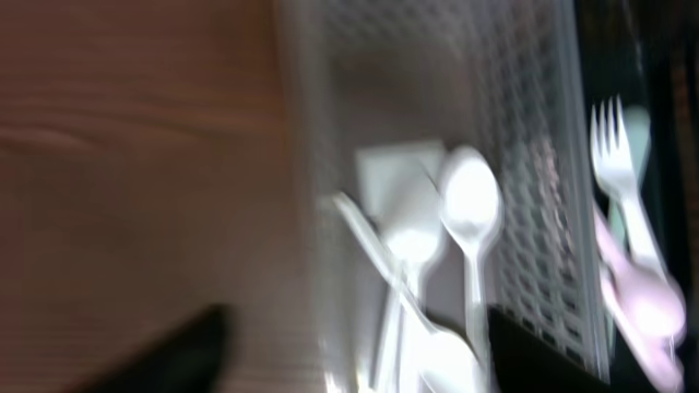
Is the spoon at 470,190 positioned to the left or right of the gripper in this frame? Easy: right.
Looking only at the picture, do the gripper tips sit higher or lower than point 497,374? The gripper tips are higher in the picture.
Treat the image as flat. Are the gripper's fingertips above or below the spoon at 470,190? The gripper's fingertips appear below the spoon at 470,190 in the image.
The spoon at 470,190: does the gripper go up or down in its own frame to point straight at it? You'd move down.
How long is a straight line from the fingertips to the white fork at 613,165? My estimate: 23.9 centimetres.
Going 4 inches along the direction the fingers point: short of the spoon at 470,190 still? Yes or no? Yes.
